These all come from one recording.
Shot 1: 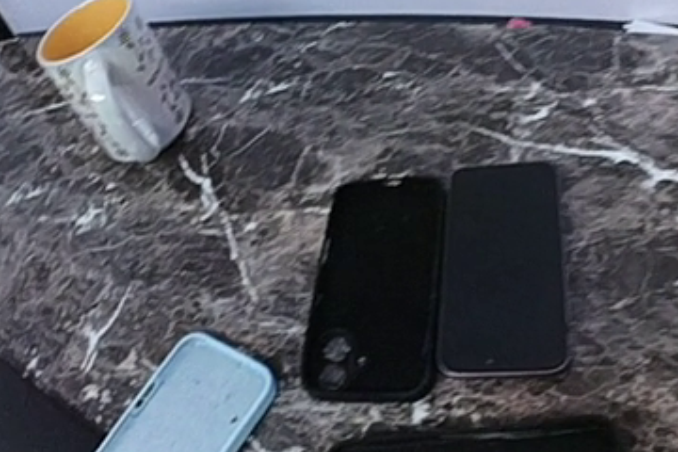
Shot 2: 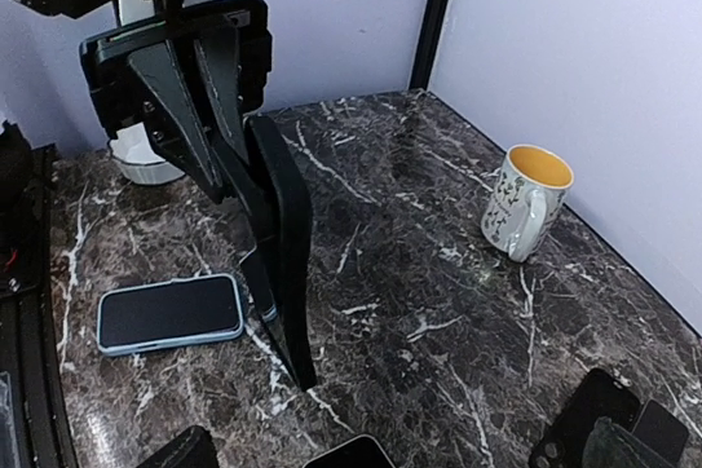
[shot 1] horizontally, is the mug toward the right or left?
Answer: left
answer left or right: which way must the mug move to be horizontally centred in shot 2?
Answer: left
